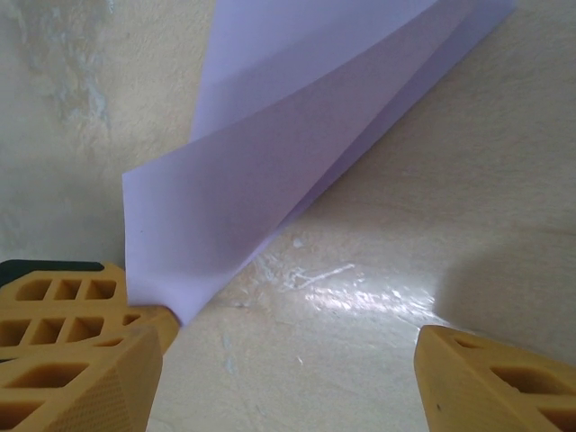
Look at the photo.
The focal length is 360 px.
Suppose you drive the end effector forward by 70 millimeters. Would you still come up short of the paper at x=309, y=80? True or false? False
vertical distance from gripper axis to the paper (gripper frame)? Move 61 millimeters up.
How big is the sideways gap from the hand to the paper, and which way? Best guess: 6 millimeters right.
